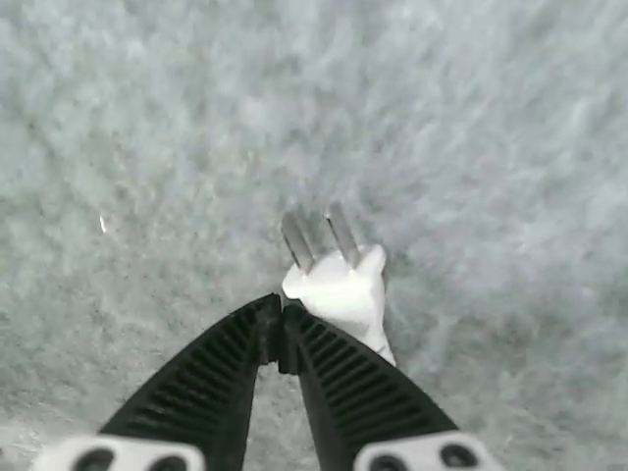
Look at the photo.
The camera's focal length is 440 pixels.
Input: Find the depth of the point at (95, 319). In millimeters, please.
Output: 142
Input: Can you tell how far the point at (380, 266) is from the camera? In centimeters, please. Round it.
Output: 10
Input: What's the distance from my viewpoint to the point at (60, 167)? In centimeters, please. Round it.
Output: 12
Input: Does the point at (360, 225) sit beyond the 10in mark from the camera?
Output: no
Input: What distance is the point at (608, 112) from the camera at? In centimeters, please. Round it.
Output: 8
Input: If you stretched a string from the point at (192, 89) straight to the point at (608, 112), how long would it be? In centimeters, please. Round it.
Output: 8
